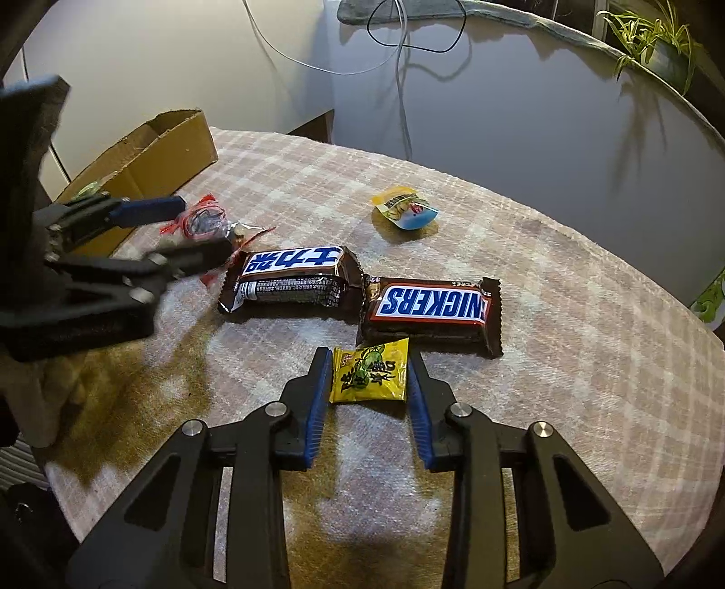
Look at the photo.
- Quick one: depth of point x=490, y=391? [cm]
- around 11.7 centimeters
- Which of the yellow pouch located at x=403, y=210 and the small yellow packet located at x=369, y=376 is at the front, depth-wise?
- the small yellow packet
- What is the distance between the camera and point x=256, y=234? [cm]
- around 18.3 centimeters
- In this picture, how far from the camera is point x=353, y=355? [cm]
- around 12.1 centimeters
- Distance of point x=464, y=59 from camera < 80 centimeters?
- yes
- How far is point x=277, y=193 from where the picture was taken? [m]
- around 0.208 meters
